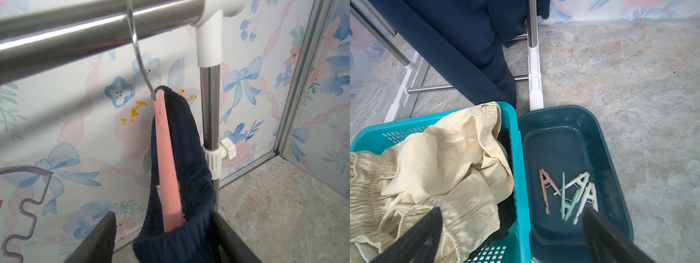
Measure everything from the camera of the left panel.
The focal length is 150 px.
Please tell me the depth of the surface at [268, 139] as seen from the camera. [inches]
26.7 in
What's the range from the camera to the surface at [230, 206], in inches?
21.5 in
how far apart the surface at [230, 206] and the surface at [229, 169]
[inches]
5.8 in
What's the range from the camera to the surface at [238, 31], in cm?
38.5 cm
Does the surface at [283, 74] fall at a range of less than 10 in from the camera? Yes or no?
no
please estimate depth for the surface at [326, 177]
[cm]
60.3 cm
